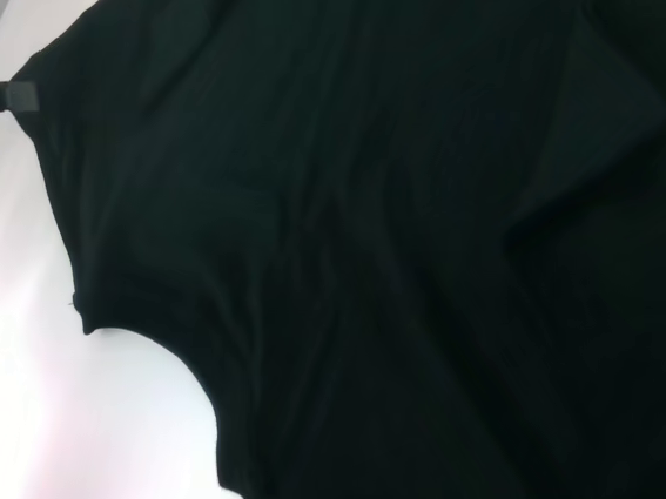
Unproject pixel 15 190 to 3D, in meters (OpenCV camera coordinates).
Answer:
(-0.239, -0.044, 0.546)

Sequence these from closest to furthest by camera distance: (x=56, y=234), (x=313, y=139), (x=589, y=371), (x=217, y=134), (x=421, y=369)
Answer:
(x=589, y=371)
(x=421, y=369)
(x=313, y=139)
(x=217, y=134)
(x=56, y=234)

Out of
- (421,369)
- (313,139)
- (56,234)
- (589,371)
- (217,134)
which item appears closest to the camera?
(589,371)

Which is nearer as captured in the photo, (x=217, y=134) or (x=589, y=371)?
(x=589, y=371)

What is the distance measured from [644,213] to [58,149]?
39.9cm

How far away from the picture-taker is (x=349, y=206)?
0.990 feet

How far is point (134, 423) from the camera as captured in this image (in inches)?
14.04

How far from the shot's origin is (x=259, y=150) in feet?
1.168

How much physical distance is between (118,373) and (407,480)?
0.636 ft

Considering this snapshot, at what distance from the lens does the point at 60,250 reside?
46.7cm

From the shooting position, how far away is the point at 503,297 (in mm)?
240

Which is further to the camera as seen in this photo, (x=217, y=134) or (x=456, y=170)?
(x=217, y=134)

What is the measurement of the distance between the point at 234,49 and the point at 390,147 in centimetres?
14.7

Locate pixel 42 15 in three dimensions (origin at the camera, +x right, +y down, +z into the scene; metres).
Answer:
(-0.248, -0.201, 0.620)

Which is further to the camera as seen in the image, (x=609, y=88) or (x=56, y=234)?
(x=56, y=234)

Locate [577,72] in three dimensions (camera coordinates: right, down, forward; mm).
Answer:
(85, -62, 247)

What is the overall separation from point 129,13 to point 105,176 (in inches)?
4.91

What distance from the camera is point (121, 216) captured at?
1.376ft

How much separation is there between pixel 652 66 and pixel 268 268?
17.6cm

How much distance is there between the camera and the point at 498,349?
0.236 metres

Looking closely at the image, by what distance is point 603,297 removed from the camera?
0.219 metres

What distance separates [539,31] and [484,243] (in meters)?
0.083

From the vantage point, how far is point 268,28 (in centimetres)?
38.3
